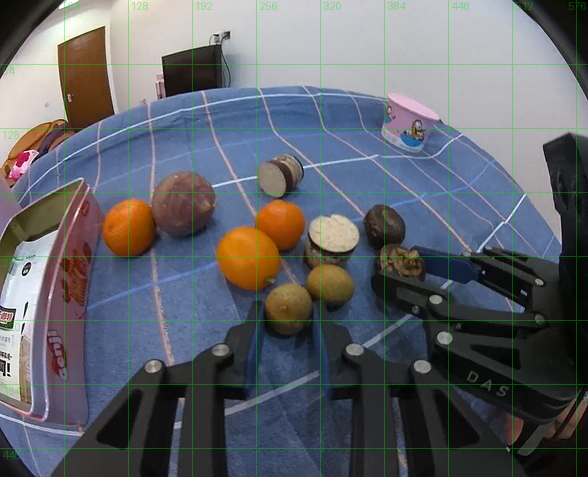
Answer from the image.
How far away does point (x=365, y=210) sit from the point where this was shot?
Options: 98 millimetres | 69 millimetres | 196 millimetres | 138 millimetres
196 millimetres

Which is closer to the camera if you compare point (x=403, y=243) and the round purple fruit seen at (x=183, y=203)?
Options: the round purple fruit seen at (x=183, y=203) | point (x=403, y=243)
the round purple fruit seen at (x=183, y=203)

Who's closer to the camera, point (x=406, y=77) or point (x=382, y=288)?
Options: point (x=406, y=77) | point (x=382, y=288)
point (x=382, y=288)

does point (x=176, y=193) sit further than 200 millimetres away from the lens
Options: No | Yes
No

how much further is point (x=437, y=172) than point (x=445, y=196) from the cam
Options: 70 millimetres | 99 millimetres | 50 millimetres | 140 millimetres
50 millimetres

